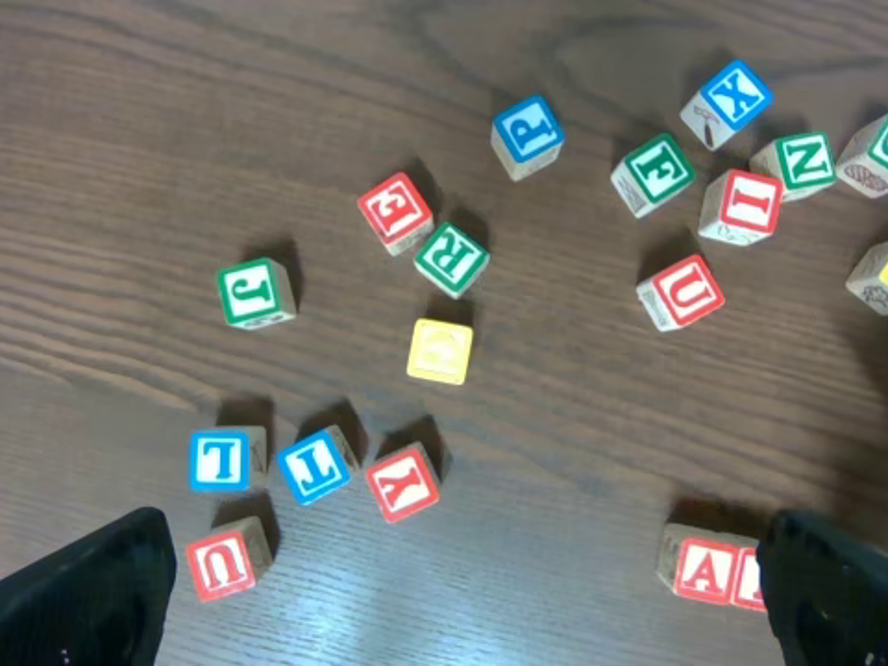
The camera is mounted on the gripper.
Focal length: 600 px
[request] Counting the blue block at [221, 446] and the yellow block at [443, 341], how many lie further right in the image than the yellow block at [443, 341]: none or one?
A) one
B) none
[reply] B)
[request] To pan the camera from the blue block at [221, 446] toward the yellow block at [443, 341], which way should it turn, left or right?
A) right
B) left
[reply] A)
